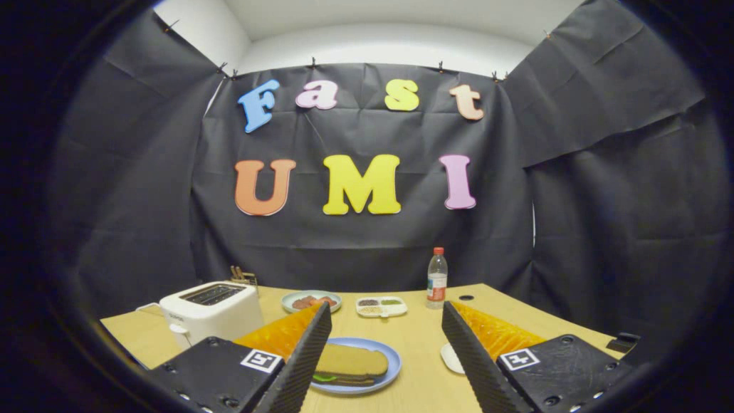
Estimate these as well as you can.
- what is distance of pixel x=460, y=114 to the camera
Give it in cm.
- 107.9 cm
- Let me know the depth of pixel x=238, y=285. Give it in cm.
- 42.0 cm
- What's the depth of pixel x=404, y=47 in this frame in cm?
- 113.0 cm
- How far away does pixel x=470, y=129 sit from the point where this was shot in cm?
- 107.2 cm
